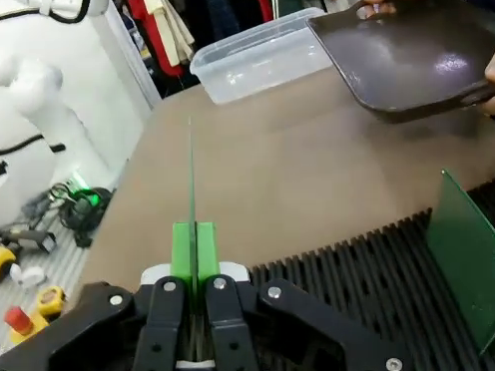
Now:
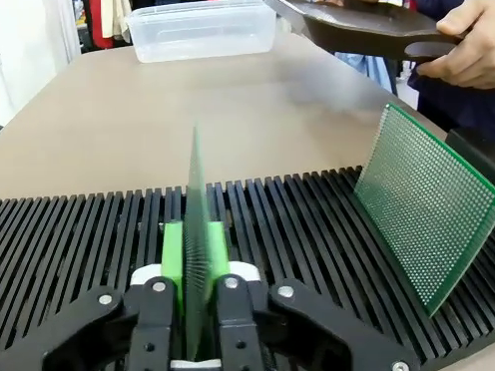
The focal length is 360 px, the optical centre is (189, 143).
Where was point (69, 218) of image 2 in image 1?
hidden
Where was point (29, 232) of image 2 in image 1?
hidden
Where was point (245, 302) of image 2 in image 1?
on the gripper
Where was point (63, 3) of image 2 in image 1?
[123, 42]
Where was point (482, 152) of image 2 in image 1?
out of view
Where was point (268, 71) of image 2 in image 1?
[337, 91]
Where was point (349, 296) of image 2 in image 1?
[415, 345]
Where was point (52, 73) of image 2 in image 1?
[131, 112]
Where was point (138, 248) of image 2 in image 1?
hidden
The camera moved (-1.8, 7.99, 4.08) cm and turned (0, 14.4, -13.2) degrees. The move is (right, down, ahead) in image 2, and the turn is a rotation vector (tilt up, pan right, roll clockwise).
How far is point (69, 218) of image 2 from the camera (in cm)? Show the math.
In image 1: hidden, so can't triangulate
Estimated depth ≈ 25.4 cm
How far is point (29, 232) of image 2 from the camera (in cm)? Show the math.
In image 1: hidden, so can't triangulate
Estimated depth ≈ 24.0 cm
